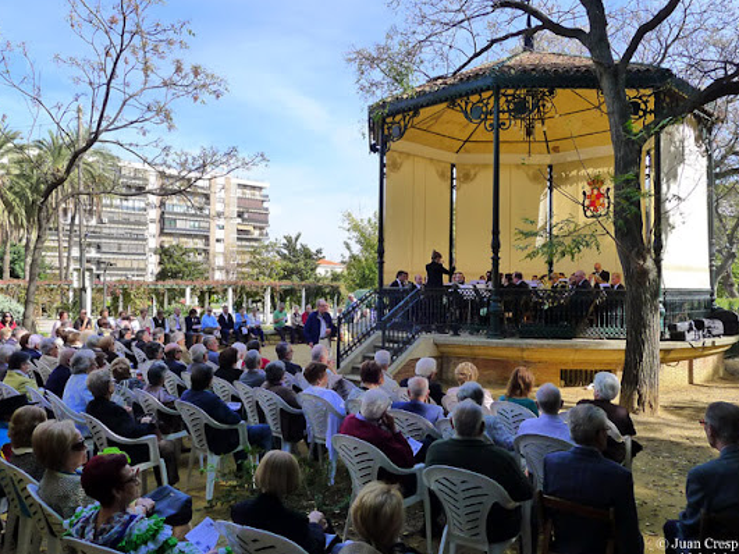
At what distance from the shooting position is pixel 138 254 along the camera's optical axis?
223 ft

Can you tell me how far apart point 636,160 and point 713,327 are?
4.19 m

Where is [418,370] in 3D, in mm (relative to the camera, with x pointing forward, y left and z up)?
(5631, -449, -868)

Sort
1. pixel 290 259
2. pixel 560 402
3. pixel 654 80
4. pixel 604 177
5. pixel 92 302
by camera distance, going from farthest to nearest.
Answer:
pixel 290 259 → pixel 92 302 → pixel 604 177 → pixel 654 80 → pixel 560 402

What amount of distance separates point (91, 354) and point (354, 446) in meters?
2.85

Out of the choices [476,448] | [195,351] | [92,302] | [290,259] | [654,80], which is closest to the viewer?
[476,448]

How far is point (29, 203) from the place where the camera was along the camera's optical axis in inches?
1194

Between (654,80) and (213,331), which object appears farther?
(213,331)

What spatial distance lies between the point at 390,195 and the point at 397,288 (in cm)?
390

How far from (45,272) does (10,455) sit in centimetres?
4844

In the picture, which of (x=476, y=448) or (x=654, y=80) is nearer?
(x=476, y=448)

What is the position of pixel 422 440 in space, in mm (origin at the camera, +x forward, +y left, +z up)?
(4588, -398, -1232)

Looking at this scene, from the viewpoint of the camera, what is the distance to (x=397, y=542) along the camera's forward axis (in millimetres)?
2238

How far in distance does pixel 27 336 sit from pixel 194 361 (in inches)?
122

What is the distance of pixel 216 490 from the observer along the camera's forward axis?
513 cm

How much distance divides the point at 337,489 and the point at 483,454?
2133 millimetres

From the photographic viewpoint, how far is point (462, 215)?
15.7 m

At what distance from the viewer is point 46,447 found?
9.77 ft

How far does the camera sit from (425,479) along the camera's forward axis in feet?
11.2

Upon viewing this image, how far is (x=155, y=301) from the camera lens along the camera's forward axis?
24922mm

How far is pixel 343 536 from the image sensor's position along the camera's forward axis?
4.03 m

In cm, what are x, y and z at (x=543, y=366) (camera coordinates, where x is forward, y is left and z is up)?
(1012, -288, -149)
